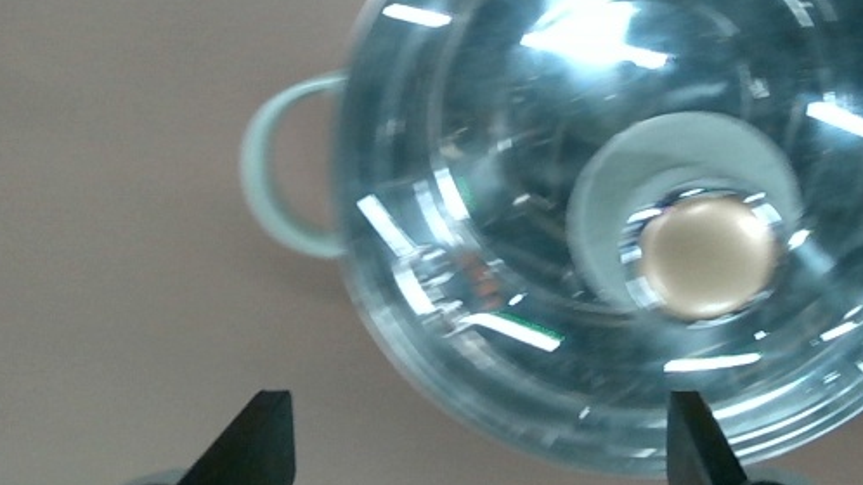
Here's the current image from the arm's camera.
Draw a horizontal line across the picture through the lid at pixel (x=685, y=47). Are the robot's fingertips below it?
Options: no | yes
yes
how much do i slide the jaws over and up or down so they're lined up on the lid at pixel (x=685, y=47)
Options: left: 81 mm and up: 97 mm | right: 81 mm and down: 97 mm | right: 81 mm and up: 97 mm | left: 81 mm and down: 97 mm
right: 81 mm and up: 97 mm
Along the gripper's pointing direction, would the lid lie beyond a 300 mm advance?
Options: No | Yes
No
